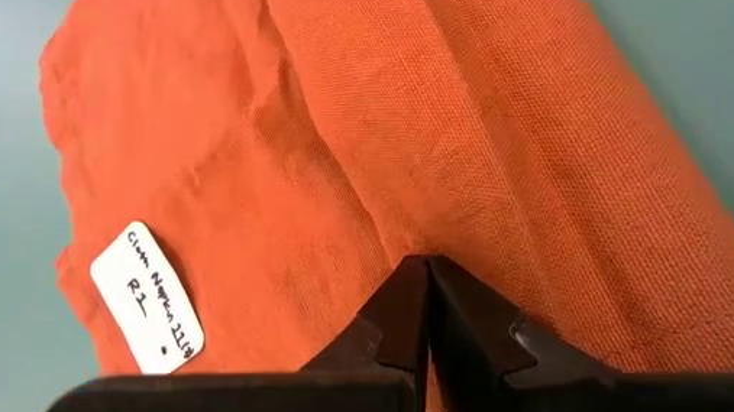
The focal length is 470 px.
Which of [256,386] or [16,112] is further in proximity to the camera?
[16,112]

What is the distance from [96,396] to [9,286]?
259 mm

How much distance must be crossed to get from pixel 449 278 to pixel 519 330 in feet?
0.08

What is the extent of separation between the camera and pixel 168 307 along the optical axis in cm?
17.7

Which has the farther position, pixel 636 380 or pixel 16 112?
pixel 16 112

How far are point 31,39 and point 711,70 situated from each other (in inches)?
11.76

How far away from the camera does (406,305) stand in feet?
0.26

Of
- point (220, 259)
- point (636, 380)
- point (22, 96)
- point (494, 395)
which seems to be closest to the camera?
point (636, 380)

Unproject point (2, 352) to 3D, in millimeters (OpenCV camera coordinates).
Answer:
(-181, 72, 237)

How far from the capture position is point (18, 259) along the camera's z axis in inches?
9.35

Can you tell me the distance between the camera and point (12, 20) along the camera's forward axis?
10.28 inches

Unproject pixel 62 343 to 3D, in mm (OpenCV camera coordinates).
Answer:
(-134, 61, 210)

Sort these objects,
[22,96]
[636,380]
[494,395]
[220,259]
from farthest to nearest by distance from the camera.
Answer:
[22,96] → [220,259] → [494,395] → [636,380]

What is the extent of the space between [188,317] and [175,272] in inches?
0.70

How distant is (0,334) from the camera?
0.24 m

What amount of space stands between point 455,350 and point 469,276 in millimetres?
17

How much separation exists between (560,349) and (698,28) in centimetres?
7.7

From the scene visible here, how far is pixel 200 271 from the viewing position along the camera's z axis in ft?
0.56

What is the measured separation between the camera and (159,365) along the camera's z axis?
17.5 cm

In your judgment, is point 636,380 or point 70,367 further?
point 70,367

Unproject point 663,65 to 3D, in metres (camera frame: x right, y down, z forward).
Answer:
(0.064, -0.030, 0.097)

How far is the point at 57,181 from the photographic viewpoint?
8.88 inches

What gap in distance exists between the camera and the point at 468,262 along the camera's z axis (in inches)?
4.37
